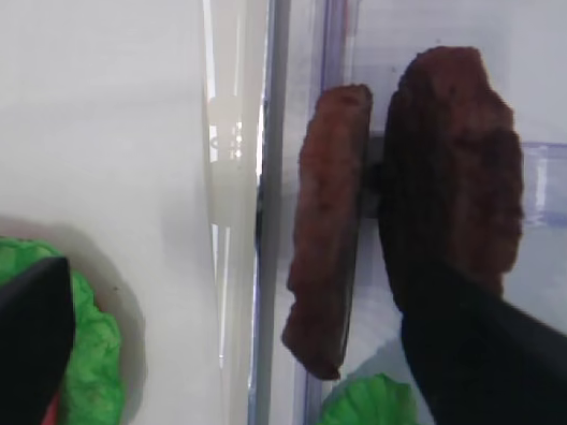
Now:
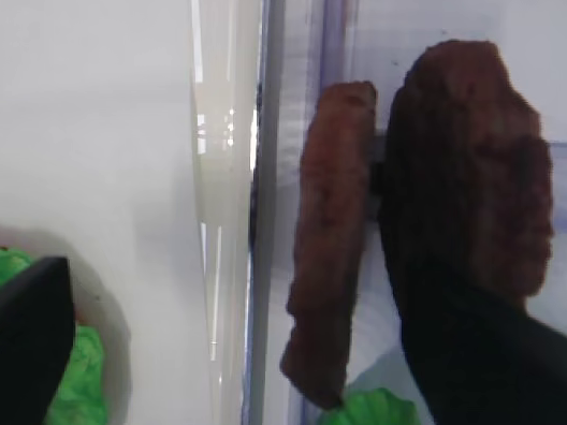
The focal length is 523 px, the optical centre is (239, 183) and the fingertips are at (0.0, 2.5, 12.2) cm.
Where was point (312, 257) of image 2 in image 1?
[309, 238]
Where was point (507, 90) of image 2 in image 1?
[484, 89]
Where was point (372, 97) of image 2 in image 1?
[366, 97]
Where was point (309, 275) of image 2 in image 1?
[307, 254]
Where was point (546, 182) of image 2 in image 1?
[516, 169]
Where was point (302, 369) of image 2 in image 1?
[301, 340]
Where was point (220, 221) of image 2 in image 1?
[229, 222]
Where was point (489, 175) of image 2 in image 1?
[465, 164]
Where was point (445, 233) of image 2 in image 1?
[431, 220]
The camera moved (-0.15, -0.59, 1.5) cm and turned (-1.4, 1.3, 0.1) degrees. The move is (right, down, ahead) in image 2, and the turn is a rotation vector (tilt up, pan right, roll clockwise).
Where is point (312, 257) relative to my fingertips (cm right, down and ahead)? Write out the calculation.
In image 1: (309, 238)
Lens distortion: small
With the camera's turn undone = (309, 238) rotated by (1.4, -1.3, -0.1) degrees = (297, 225)
Parallax in y = 225 − 257 = -32 px
Pixels from centre = 225 − 183 = 42 px
Depth = (focal length × move down − pixels from centre × move ahead) ÷ parallax = (523 × (-0.59) − 42 × 1.5) ÷ (-32) = (-308.57 − 63) ÷ (-32) = -371.57 ÷ (-32) = 11.6 cm
Right of the camera = (x − centre x) × depth ÷ focal length = (312 − 239) × 11.6 ÷ 523 = 1.6 cm
Down from the camera = (y − centre y) × depth ÷ focal length = (257 − 183) × 11.6 ÷ 523 = 1.6 cm
From the fingertips = (right, down, depth) − fingertips = (1.6, 1.6, 11.6) − (0.0, 2.5, 12.2) = (1.6, -0.9, -0.6) cm
If I closed now, would that point be between the fingertips? maybe
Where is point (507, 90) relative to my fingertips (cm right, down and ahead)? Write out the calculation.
In image 1: (484, 89)
Lens distortion: small
With the camera's turn undone = (484, 89) rotated by (1.4, -1.3, -0.1) degrees = (471, 76)
Parallax in x = 471 − 507 = -36 px
Pixels from centre = 471 − 239 = 232 px
Depth = (focal length × move right − pixels from centre × move ahead) ÷ parallax = (523 × (-0.15) − 232 × 1.5) ÷ (-36) = (-78.45 − 348) ÷ (-36) = -426.45 ÷ (-36) = 11.8 cm
Right of the camera = (x − centre x) × depth ÷ focal length = (507 − 239) × 11.8 ÷ 523 = 6.0 cm
Down from the camera = (y − centre y) × depth ÷ focal length = (90 − 183) × 11.8 ÷ 523 = -2.1 cm
From the fingertips = (right, down, depth) − fingertips = (6.0, -2.1, 11.8) − (0.0, 2.5, 12.2) = (6.0, -4.6, -0.4) cm
If I closed now, would that point be between the fingertips? no
